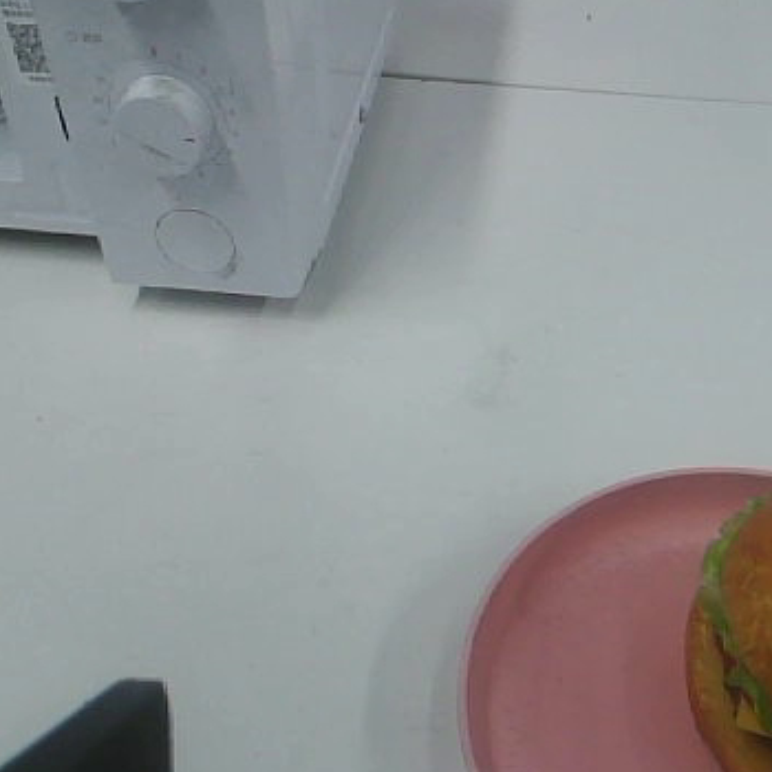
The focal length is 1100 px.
Can I get the width of the power knob at (x=166, y=126)? 3.9 cm
What gripper opening do I need for the round button at (x=195, y=241)? 3.6 cm
